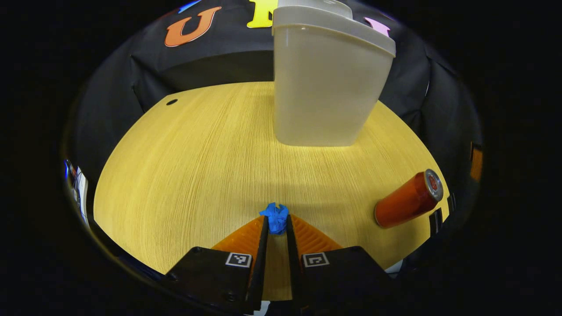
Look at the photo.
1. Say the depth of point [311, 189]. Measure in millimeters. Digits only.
234
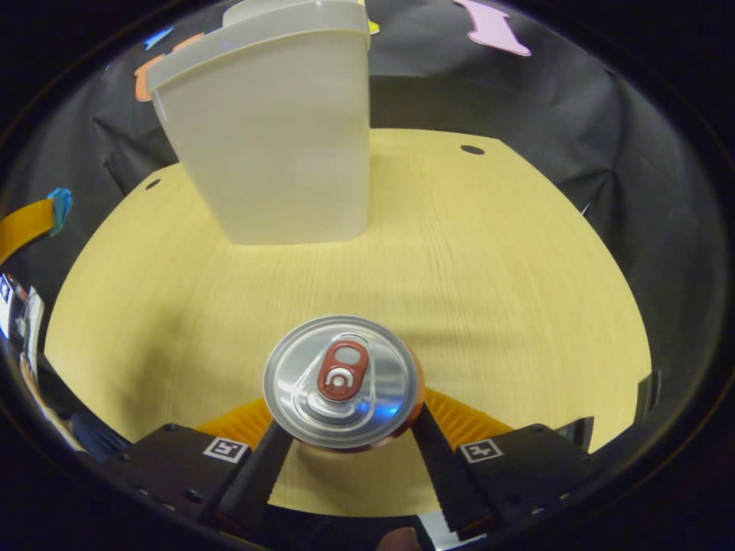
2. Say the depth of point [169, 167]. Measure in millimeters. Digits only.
514
